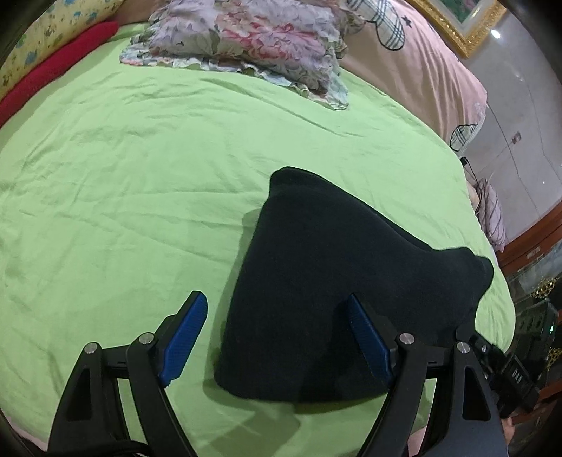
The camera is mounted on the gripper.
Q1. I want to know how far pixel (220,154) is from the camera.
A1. 20.5 centimetres.

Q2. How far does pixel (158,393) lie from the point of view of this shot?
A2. 4.4 centimetres.

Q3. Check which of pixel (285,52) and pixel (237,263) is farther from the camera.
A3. Pixel (285,52).

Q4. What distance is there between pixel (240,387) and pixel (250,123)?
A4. 27.0 centimetres.

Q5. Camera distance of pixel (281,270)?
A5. 12.9 centimetres.

